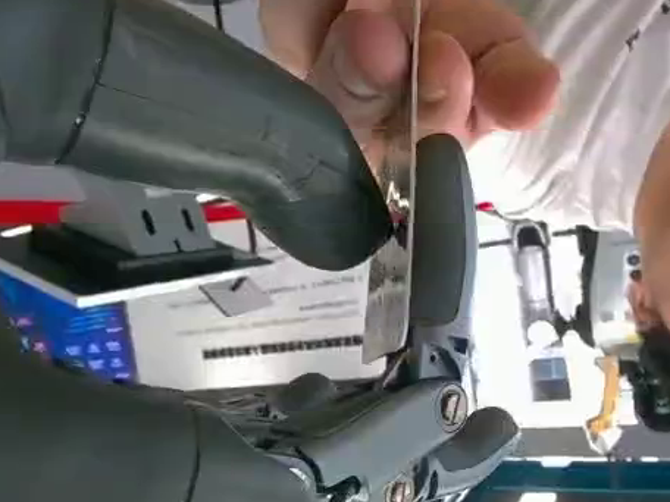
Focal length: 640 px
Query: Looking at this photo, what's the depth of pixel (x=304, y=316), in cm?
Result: 573.3 centimetres
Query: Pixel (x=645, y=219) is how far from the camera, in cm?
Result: 67.3 centimetres
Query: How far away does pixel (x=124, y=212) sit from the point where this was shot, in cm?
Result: 114.9 centimetres
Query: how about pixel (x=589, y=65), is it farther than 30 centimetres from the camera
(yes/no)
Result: yes
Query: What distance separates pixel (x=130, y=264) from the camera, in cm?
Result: 111.4 centimetres
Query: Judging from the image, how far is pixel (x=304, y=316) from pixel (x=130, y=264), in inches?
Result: 183.2 inches
